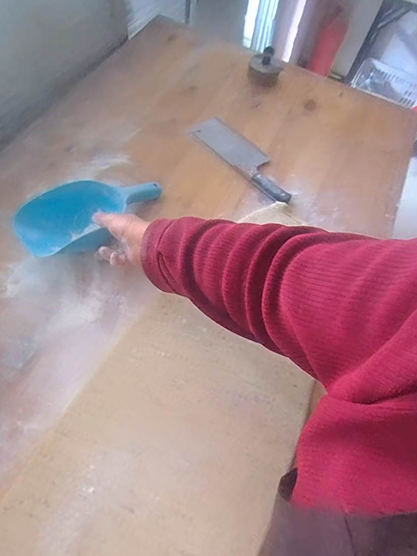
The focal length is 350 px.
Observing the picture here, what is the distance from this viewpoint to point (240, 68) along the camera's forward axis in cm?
88.5

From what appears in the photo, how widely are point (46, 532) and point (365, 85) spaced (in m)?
2.618

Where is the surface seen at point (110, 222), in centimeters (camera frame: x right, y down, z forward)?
(-15.3, -8.8, 54.2)

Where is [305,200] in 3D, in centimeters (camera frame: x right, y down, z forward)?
(20.7, -16.5, 73.7)

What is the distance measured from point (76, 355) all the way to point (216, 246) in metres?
0.299

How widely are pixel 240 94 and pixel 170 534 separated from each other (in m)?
0.893

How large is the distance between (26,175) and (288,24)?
1835 mm

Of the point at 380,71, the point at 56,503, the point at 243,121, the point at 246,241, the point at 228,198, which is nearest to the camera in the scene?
the point at 246,241

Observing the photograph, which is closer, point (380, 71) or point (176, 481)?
point (176, 481)

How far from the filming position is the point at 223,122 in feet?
2.657

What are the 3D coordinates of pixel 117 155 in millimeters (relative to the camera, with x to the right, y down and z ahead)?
(-197, -265, 748)

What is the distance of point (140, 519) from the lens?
1.456 ft

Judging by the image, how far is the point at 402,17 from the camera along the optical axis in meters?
1.690

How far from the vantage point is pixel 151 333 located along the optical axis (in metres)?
0.561

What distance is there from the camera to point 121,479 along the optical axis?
1.511 feet

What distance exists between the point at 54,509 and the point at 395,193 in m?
0.865

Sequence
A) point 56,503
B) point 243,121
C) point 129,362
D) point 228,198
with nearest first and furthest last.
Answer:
point 56,503, point 129,362, point 228,198, point 243,121

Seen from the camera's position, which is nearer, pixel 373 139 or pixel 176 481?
pixel 176 481

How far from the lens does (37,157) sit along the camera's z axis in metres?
0.740

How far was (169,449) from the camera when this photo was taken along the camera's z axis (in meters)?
0.482

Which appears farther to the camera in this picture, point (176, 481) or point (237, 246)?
point (176, 481)

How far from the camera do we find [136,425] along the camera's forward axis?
19.33 inches

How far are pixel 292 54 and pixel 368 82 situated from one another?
20.67 inches
